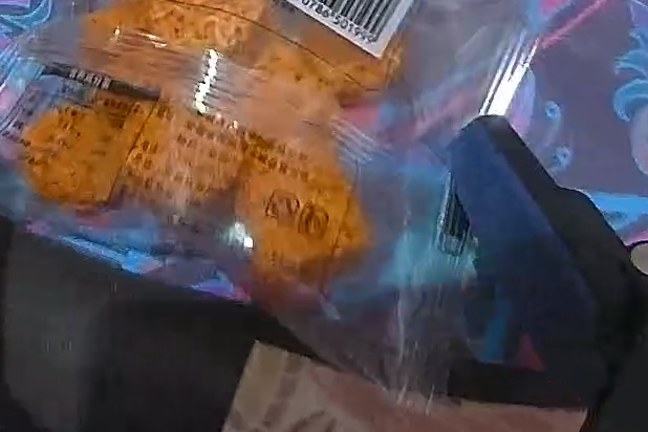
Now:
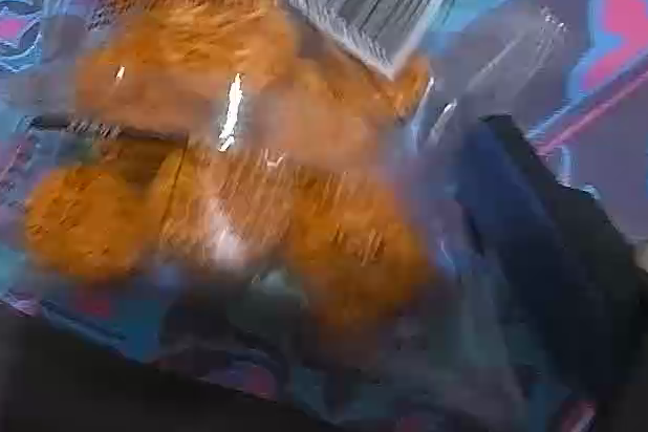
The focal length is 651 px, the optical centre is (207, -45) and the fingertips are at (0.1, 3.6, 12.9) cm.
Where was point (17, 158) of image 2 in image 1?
[25, 101]
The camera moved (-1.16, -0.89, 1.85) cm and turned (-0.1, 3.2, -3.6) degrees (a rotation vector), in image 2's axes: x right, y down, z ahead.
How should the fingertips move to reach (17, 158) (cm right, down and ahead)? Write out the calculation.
In image 1: (25, 101)
Lens distortion: too large to triangulate
Estimated depth ≈ 11.0 cm
Right of the camera ≈ -3.4 cm
Down from the camera ≈ 3.7 cm
Offset = (right, down, depth) − fingertips = (-3.4, 3.7, 11.0) − (0.1, 3.6, 12.9) = (-3.5, 0.1, -1.9) cm
Between the fingers? maybe
